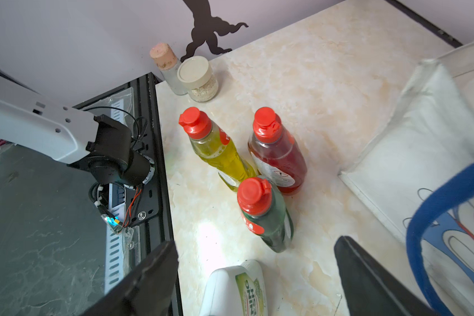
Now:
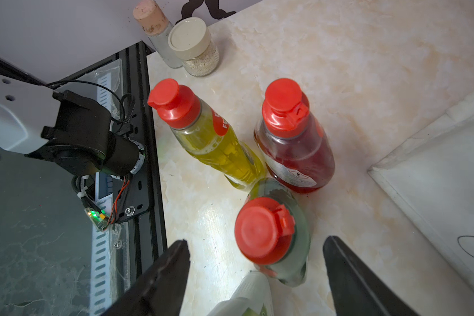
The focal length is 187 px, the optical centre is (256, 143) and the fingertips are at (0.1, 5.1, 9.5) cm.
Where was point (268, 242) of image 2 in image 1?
[256, 196]
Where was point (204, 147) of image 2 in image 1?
[212, 153]
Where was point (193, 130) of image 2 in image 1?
[206, 140]
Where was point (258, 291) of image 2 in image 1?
[252, 269]
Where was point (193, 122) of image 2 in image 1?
[207, 135]
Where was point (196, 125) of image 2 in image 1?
[209, 137]
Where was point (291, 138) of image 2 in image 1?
[271, 143]
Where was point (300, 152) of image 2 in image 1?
[279, 153]
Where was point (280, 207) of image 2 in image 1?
[263, 179]
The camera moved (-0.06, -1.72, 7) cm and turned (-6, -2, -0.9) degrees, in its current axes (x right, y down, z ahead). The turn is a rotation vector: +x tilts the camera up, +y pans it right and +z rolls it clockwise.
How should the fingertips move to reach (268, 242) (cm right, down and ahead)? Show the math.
In image 1: (256, 196)
Lens distortion: small
Corrected for the turn = (256, 196) rotated by (6, 2, 0.9) degrees = (262, 175)
Disparity in y = 175 − 242 = -67 px
Pixels from centre = 175 − 143 = 32 px
Depth = (focal length × move down − pixels from centre × move ahead) ÷ disparity = (187 × (-1.72) − 32 × 7) ÷ (-67) = (-321.64 − 224) ÷ (-67) = -545.64 ÷ (-67) = 8.1 cm
Right of the camera ≈ 0.5 cm
Down from the camera ≈ 4.0 cm
Offset = (right, down, depth) − fingertips = (0.5, 4.0, 8.1) − (0.1, 5.1, 9.5) = (0.4, -1.1, -1.4) cm
Is that point where the fingertips would close? maybe
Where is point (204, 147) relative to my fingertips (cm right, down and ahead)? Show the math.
In image 1: (212, 153)
Lens distortion: small
Corrected for the turn = (212, 153) rotated by (6, 2, 0.9) degrees = (219, 133)
Disparity in x = 219 − 204 = 15 px
Pixels from centre = 219 − 256 = -37 px
Depth = (focal length × move right − pixels from centre × move ahead) ÷ disparity = (187 × (-0.06) − (-37) × 7) ÷ 15 = (-11.22 − (-259)) ÷ 15 = 247.78 ÷ 15 = 16.5 cm
Right of the camera = (x − centre x) × depth ÷ focal length = (204 − 256) × 16.5 ÷ 187 = -4.6 cm
Down from the camera = (y − centre y) × depth ÷ focal length = (147 − 143) × 16.5 ÷ 187 = 0.4 cm
Offset = (right, down, depth) − fingertips = (-4.6, 0.4, 16.5) − (0.1, 5.1, 9.5) = (-4.7, -4.7, 7.0) cm
Is that point where the fingertips would close? no
